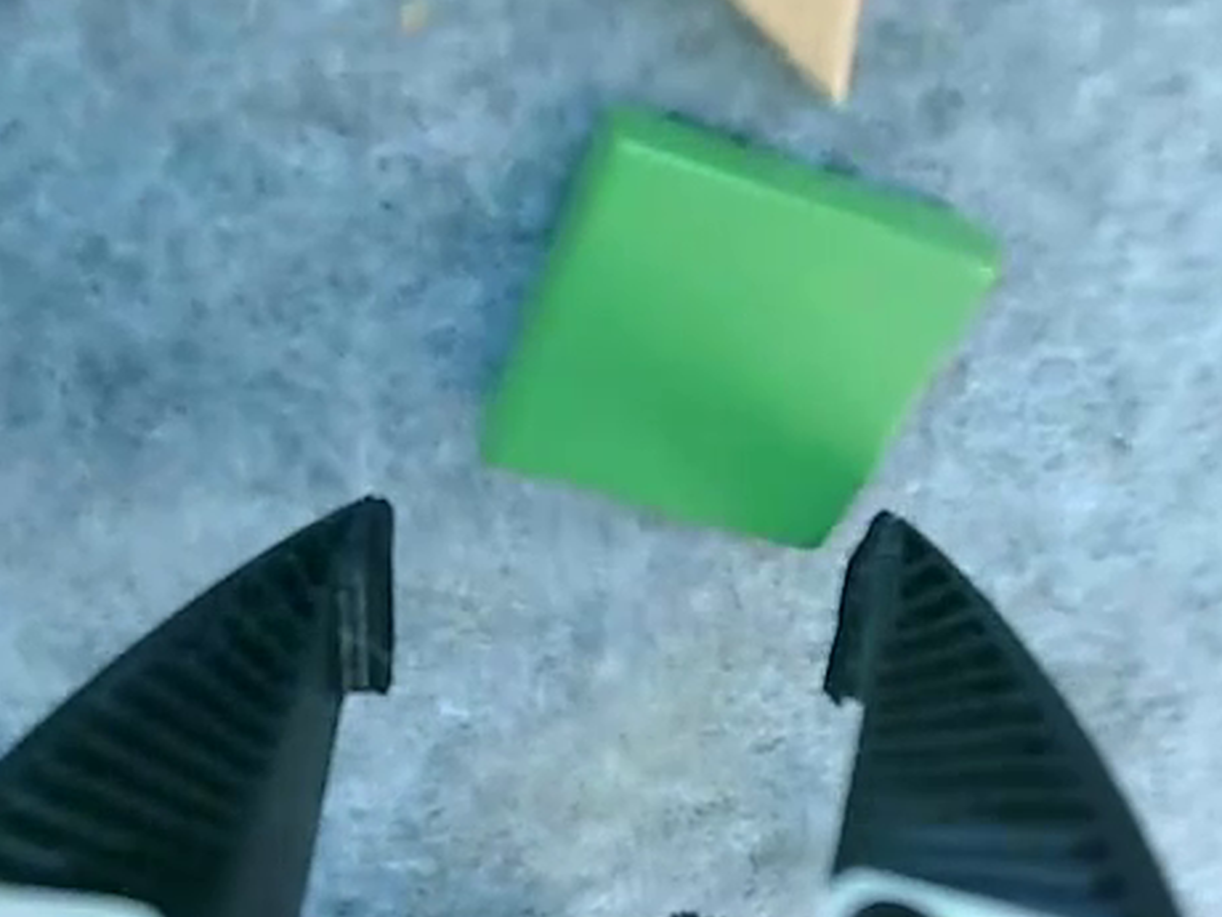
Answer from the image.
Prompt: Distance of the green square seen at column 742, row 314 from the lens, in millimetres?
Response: Roughly 101 mm from the viewpoint.

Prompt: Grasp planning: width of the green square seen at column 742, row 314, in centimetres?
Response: 3.4 cm

